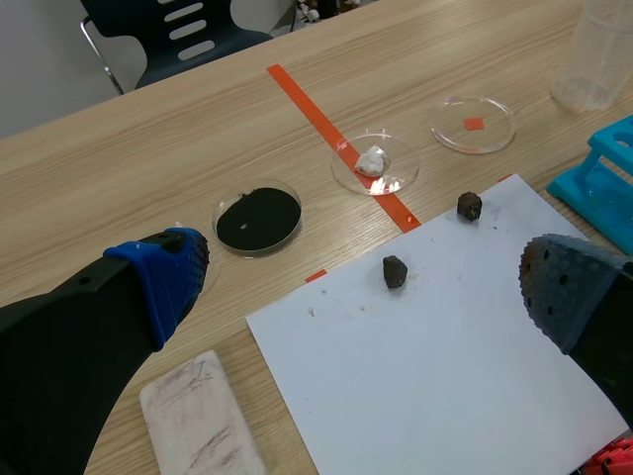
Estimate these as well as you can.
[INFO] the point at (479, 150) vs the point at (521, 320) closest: The point at (521, 320)
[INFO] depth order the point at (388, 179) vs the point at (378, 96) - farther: The point at (378, 96)
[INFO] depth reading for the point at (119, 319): 8cm
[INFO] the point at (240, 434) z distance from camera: 27cm
